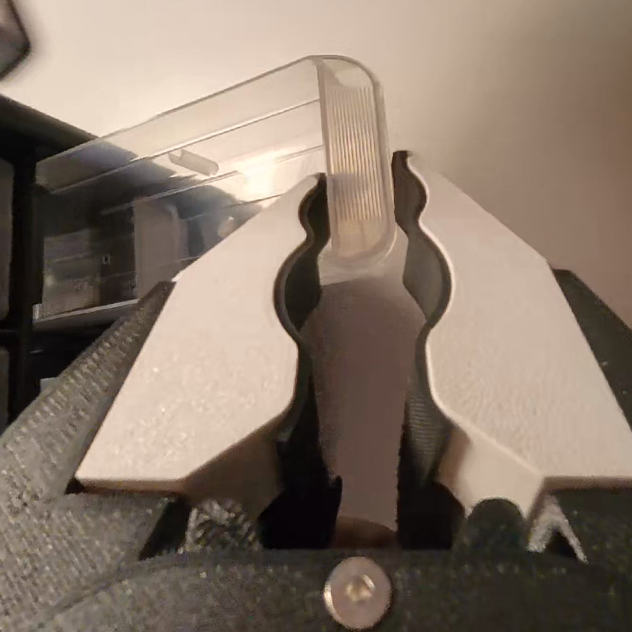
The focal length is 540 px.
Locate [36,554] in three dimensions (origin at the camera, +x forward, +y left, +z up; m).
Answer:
(0.065, 0.029, -0.024)

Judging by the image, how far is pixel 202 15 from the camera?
35.5 centimetres

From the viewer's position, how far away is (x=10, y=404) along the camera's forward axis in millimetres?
179

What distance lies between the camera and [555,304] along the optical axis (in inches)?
3.40

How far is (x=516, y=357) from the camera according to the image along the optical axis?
7.9 centimetres

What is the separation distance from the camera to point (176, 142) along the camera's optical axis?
7.65 inches

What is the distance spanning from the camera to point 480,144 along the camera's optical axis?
0.894ft

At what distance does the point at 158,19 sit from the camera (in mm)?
371

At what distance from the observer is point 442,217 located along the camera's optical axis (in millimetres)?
107

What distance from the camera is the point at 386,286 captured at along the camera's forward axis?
0.29 meters

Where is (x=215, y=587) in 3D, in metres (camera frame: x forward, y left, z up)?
(0.057, 0.009, -0.024)

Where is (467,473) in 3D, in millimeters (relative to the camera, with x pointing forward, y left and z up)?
(72, -20, -19)
